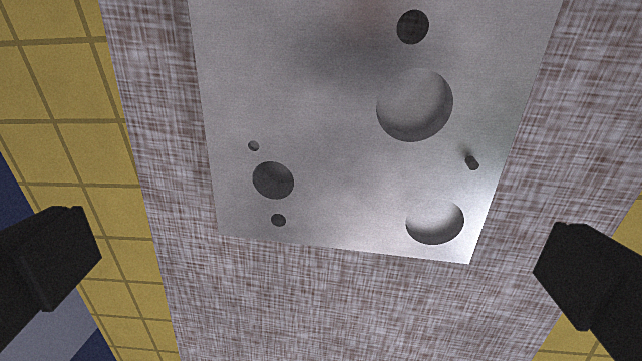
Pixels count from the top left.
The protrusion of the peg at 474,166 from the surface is 0.3in.
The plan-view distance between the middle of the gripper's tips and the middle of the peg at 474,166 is 3.4in.
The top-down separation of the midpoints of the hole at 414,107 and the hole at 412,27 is 1.7in.
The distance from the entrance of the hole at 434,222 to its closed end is 0.4in.
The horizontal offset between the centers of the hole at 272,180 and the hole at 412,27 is 5.1in.
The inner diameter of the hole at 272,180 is 1.2in.
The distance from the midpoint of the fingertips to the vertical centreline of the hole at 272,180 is 3.0in.
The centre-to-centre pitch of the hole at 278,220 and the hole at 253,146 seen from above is 2.4in.
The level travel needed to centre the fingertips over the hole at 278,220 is 4.0in.
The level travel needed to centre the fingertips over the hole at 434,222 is 4.1in.
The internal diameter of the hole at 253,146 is 0.3in.
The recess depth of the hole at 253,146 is 0.2in.
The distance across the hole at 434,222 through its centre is 1.6in.
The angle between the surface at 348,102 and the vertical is 90 deg.
